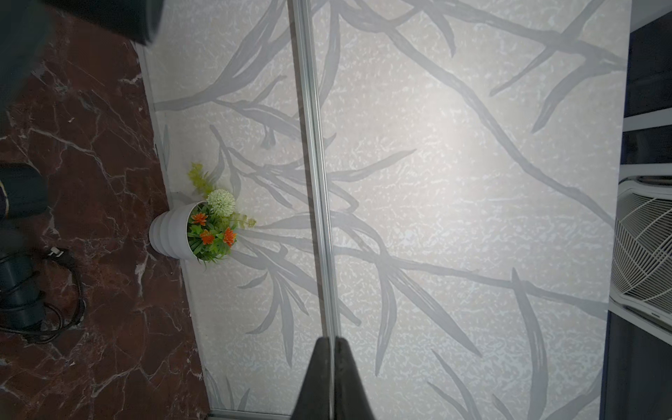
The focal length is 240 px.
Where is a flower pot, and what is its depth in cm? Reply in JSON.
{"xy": [169, 241], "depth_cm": 49.5}
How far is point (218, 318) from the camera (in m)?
0.65
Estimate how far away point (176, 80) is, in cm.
56.2
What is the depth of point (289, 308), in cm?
61.3
